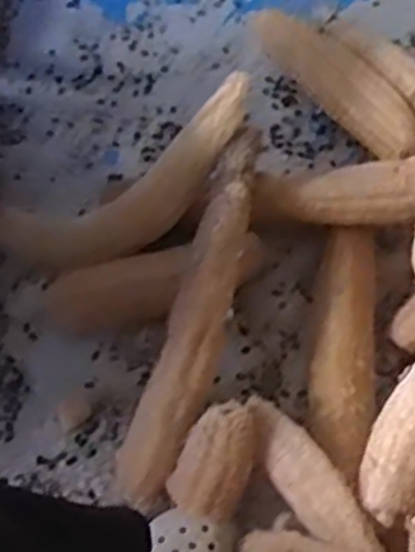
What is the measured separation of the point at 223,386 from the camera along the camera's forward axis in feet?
3.000

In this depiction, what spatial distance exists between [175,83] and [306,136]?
0.655ft

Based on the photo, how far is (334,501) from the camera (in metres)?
0.743

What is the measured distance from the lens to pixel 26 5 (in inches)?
47.79

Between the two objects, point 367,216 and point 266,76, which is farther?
point 266,76

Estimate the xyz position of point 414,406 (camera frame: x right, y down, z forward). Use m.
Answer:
(0.197, 0.124, 0.767)

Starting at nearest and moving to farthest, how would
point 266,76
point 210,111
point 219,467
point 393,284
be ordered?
point 219,467
point 210,111
point 393,284
point 266,76

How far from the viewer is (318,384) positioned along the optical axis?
0.849m

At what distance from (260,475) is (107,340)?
25.4cm

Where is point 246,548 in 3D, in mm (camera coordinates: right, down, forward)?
(38, 265, 775)

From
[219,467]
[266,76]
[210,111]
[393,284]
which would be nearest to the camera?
[219,467]

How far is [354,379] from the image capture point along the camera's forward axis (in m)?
0.843

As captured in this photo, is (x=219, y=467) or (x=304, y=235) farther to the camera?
(x=304, y=235)

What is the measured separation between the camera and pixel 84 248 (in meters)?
0.978

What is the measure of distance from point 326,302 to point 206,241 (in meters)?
0.157

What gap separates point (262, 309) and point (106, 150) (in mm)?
317

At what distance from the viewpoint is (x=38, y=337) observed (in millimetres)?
960

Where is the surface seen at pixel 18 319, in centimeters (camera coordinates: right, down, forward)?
(-22.4, 5.3, 97.0)

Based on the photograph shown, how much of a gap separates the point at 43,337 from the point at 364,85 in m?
0.496

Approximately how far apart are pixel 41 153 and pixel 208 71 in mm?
257

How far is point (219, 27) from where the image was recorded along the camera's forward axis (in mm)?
1190

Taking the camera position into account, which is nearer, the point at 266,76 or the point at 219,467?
the point at 219,467

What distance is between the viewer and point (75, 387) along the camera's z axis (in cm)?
93.2
